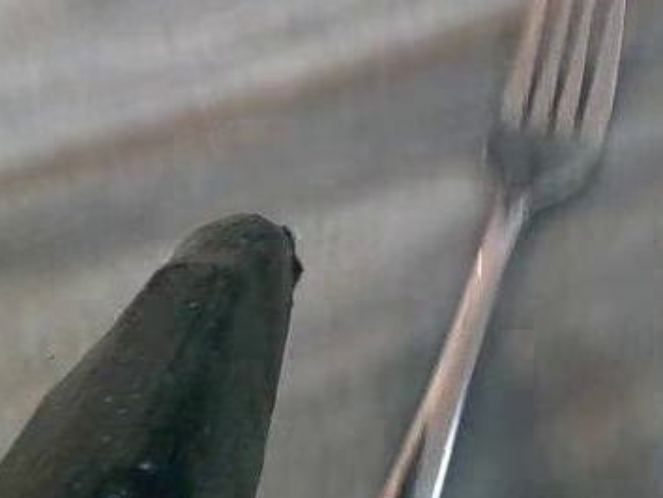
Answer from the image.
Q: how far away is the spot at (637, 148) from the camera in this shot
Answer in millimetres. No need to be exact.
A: Estimated at 152 millimeters.
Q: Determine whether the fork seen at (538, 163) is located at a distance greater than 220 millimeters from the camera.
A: Nope.
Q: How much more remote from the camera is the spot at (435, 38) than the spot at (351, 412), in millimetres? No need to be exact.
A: Roughly 53 millimeters farther from the camera.
